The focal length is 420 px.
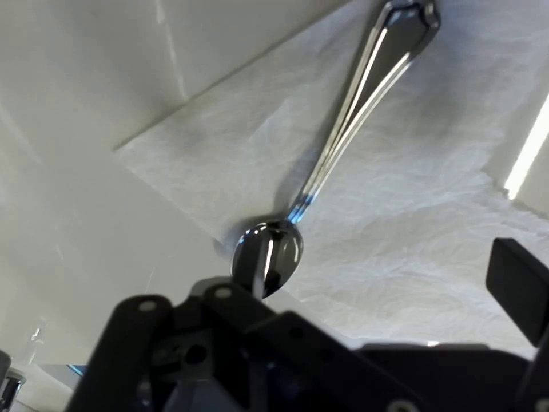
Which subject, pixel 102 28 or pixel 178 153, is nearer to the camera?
pixel 102 28

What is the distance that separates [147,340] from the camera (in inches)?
3.77

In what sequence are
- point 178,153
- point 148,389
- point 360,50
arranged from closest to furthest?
point 148,389
point 360,50
point 178,153

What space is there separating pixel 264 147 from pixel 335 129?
31 mm

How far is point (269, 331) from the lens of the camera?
91mm

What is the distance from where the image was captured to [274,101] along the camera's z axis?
15.6cm

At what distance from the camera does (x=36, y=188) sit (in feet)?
0.689

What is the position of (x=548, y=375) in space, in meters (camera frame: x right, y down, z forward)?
(0.050, 0.031, 0.074)

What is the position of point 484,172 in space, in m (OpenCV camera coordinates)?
(0.088, -0.014, 0.171)

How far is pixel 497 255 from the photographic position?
149 millimetres

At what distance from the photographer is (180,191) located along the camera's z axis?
0.200 meters

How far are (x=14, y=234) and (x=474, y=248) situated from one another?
0.250 metres

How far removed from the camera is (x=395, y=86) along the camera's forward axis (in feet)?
0.479

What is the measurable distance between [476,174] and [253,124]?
0.095 m

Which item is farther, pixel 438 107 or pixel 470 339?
pixel 470 339

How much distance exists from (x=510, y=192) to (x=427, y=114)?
2.36 inches

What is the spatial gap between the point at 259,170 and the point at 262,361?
0.342 ft

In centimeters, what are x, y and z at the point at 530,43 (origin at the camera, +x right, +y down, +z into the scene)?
(8.1, -5.2, 12.9)

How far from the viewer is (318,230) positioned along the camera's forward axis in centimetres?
21.3

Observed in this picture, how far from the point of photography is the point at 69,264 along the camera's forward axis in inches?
10.27

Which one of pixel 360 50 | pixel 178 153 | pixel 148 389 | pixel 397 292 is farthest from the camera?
pixel 397 292

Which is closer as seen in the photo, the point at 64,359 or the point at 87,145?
the point at 87,145

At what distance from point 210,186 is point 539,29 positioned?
0.454 ft
